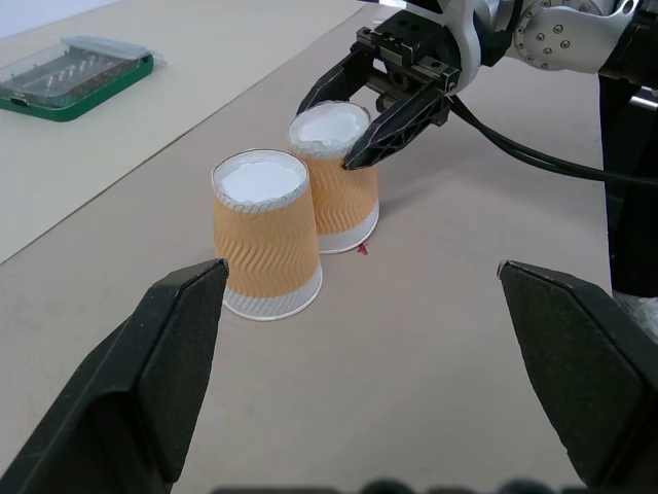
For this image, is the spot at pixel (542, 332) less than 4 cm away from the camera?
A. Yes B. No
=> B
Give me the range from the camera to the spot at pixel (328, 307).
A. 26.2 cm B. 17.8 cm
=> A
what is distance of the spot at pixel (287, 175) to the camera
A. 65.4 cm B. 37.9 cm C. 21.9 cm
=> C
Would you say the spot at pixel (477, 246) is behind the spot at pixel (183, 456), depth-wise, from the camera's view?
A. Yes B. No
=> A
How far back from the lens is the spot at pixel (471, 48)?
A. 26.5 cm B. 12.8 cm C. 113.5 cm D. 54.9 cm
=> A
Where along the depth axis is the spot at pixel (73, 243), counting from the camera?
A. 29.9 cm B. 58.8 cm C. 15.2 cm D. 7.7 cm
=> A
